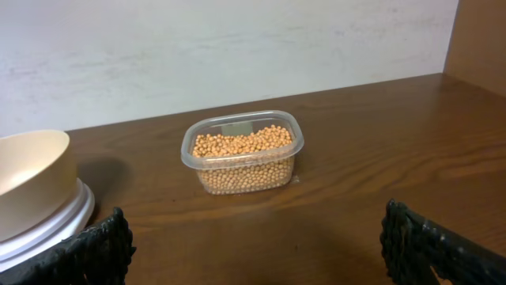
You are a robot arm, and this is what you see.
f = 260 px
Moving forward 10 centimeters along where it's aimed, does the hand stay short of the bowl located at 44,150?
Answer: Yes.
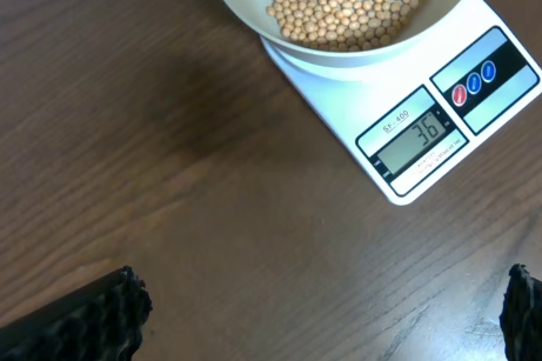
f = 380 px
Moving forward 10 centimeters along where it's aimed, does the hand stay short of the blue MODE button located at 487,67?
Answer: Yes.
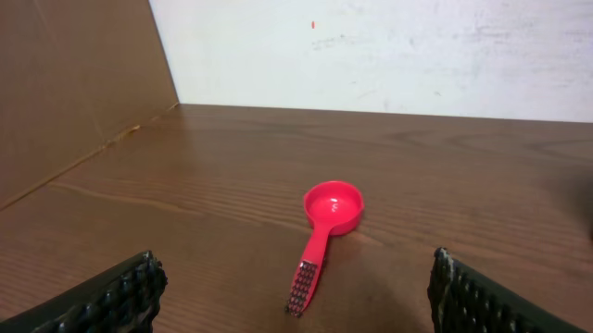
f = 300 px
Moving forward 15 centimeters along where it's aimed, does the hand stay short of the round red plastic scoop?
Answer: Yes.
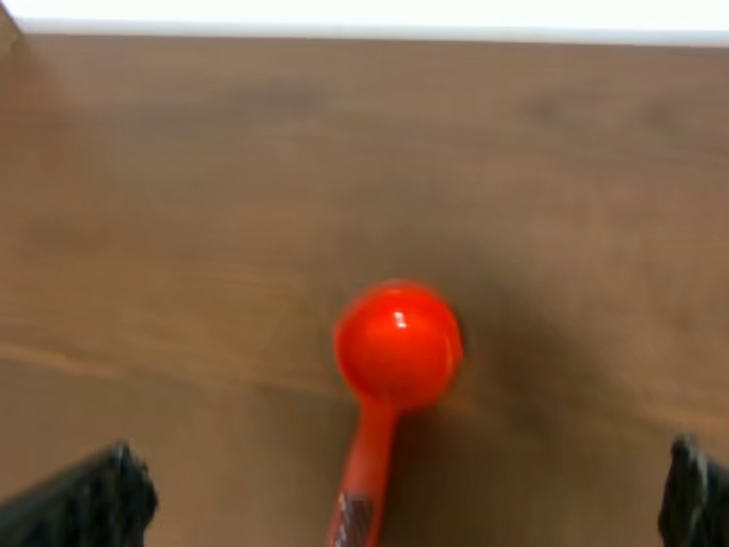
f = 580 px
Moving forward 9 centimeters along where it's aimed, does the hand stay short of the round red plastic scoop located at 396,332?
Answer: Yes.
